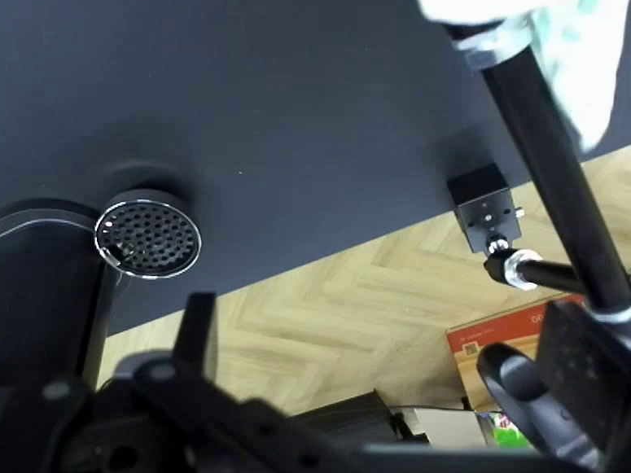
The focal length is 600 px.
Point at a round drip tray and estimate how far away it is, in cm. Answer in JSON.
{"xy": [148, 234], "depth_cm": 51.2}
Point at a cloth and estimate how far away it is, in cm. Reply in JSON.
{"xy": [548, 11], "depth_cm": 21.5}
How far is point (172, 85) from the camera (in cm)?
45.2
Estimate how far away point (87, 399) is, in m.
0.108
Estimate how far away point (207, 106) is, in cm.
46.5
